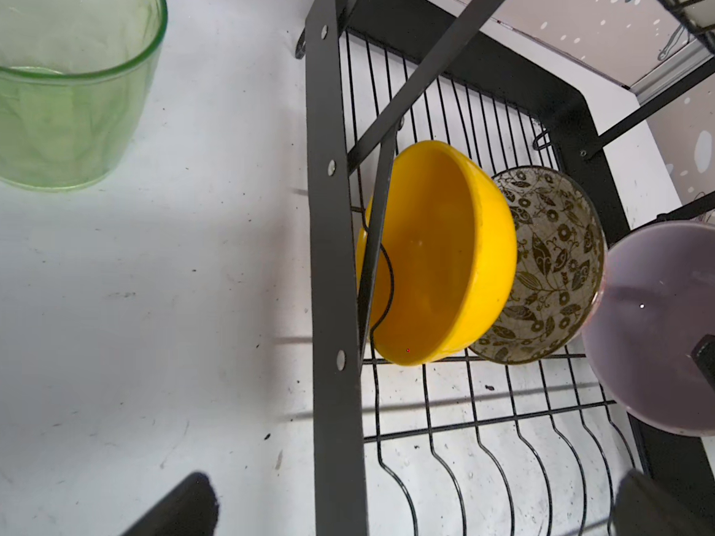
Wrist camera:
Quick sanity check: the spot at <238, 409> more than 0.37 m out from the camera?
nope
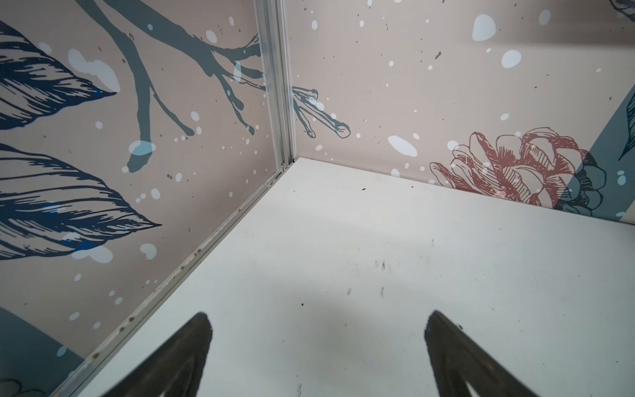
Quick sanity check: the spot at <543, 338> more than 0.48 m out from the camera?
nope
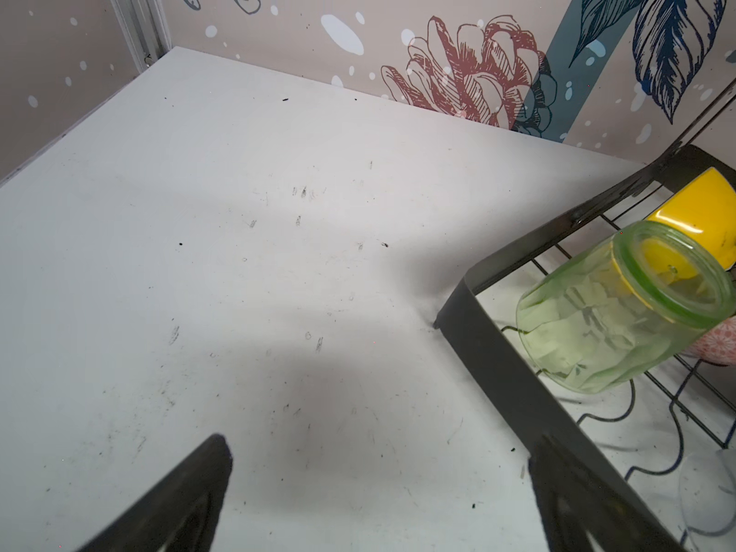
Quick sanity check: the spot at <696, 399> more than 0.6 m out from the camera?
nope
